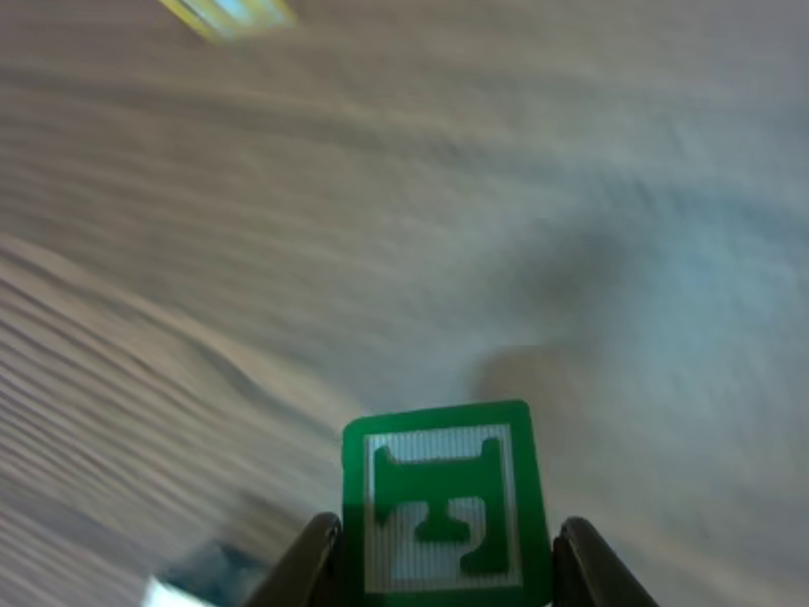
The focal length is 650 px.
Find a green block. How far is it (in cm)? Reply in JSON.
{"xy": [441, 496], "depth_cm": 9.3}
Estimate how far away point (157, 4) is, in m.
0.202
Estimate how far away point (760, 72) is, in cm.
16.9
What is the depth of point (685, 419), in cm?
17.2
